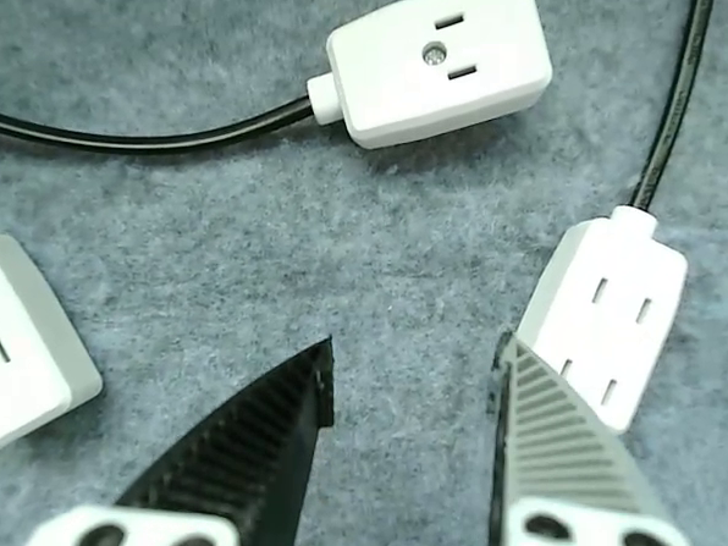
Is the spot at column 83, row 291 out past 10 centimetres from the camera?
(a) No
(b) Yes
b
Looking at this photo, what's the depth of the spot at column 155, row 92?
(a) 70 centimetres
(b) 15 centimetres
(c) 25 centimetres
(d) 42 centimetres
b
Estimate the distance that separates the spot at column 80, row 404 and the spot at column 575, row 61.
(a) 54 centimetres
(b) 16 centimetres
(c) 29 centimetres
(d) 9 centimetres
b
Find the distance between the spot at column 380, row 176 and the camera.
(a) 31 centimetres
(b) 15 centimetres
b
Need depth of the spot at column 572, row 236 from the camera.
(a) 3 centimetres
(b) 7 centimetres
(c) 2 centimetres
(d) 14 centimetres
d
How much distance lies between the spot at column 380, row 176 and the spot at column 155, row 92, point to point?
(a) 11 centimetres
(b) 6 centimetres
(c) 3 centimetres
b
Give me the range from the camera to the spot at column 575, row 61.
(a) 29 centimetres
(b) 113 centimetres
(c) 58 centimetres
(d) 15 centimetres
d
